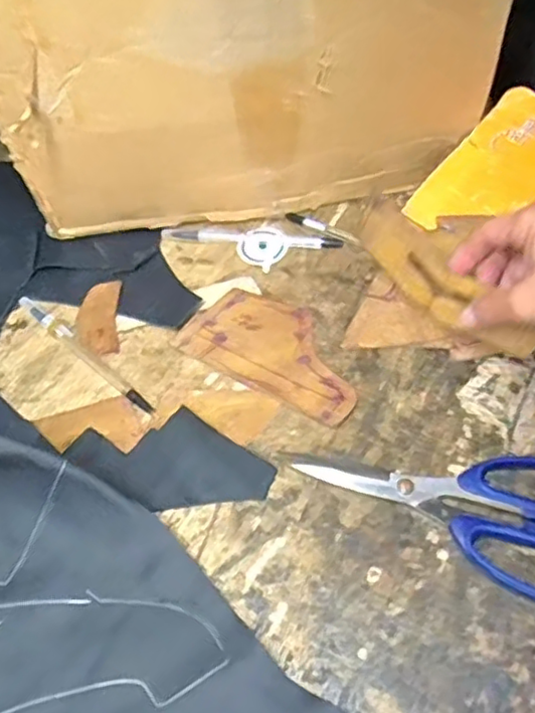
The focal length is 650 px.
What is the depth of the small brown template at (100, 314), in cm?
49.6
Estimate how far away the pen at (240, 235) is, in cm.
52.8
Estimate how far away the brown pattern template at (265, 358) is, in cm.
46.7
